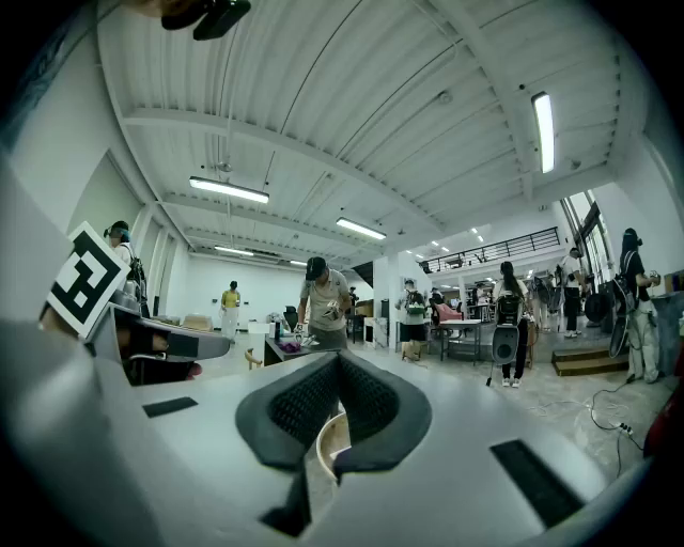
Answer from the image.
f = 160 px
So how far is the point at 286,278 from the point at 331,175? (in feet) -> 14.2ft
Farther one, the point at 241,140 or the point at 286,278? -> The point at 286,278
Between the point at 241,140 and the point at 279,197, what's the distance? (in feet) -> 3.8ft
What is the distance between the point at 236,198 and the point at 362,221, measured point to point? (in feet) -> 8.1ft
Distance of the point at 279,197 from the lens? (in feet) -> 8.2ft
